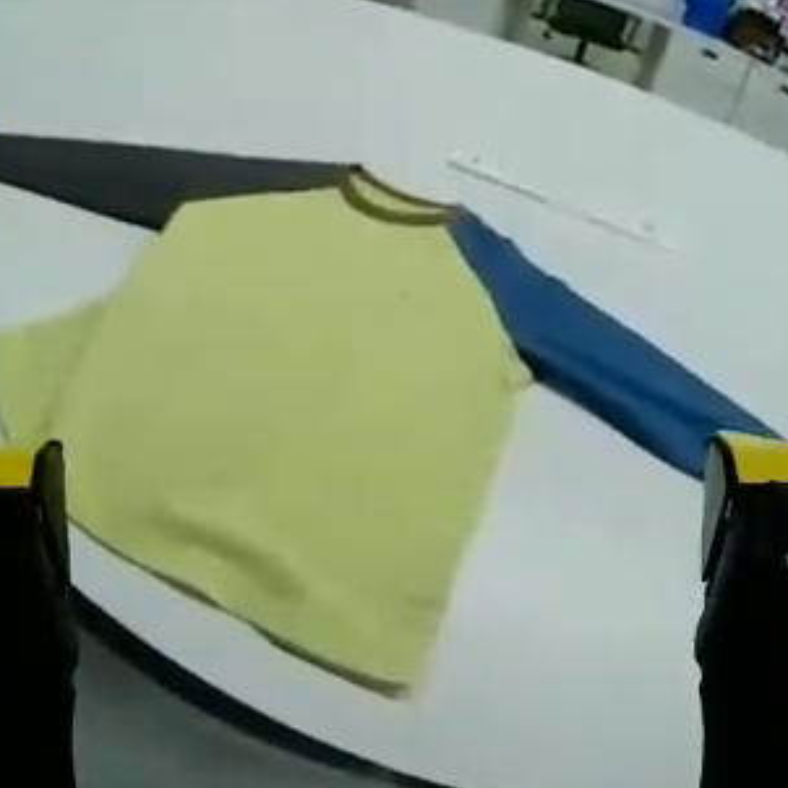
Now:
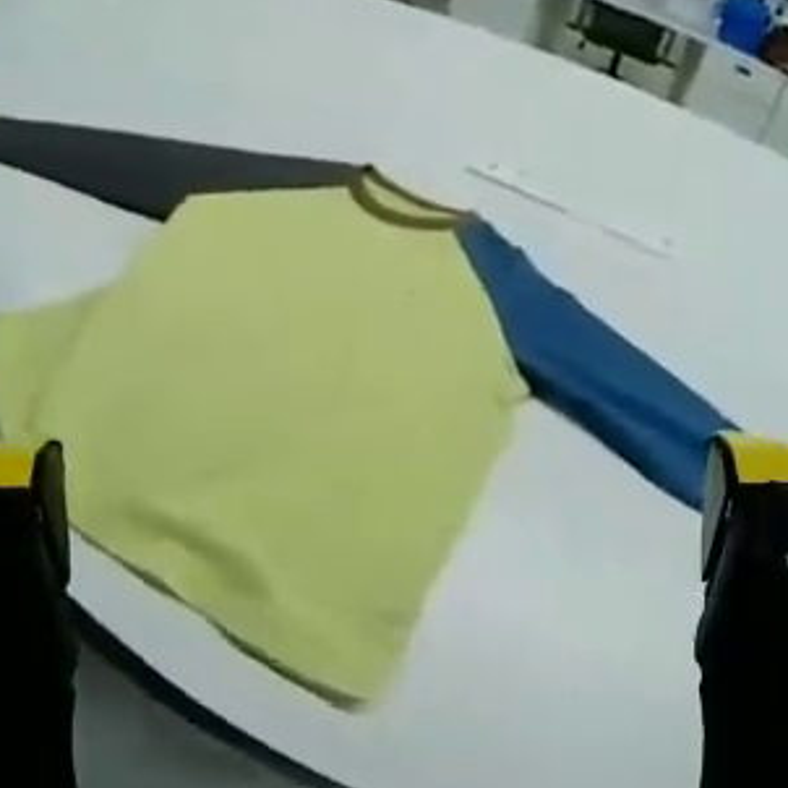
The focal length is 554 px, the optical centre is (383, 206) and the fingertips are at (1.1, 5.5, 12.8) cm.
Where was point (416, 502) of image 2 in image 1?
[433, 490]
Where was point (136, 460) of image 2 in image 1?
[154, 468]
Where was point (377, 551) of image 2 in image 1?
[392, 543]
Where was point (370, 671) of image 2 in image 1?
[407, 657]
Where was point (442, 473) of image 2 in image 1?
[455, 460]
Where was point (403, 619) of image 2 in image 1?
[434, 603]
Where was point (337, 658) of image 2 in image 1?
[376, 649]
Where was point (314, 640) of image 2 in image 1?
[351, 634]
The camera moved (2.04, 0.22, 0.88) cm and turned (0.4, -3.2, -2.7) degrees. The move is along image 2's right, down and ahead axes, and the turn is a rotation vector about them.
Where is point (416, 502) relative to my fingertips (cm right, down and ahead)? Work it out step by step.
Match in image 1: (433, 490)
Lens distortion: noticeable, but triangulation still works here
Without the rotation = (433, 490) rotated by (-0.4, 3.2, 2.7) degrees = (451, 499)
Shift in x = 451 - 416 = 35 px
Pixels from centre = 451 - 383 = 68 px
Depth = (focal length * move right - pixels from centre * move ahead) / shift = (554 * 2.04 - 68 * 0.88) / 35 = (1130.16 - 59.84) / 35 = 1070.32 / 35 = 30.6 cm
Right of the camera: about 2.0 cm
Down from the camera: about 18.3 cm
Offset = (right, down, depth) - fingertips = (2.0, 18.3, 30.6) - (1.1, 5.5, 12.8) = (0.9, 12.8, 17.8) cm
Between the fingers? no
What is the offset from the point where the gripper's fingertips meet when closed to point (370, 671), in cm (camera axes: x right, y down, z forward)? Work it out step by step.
Match in image 1: (407, 657)
Lens distortion: too large to triangulate
Depth: about 20.5 cm
Right of the camera: about -0.7 cm
Down from the camera: about 23.5 cm
Offset = (right, down, depth) - fingertips = (-0.7, 23.5, 20.5) - (1.1, 5.5, 12.8) = (-1.8, 18.0, 7.7) cm
Between the fingers? no
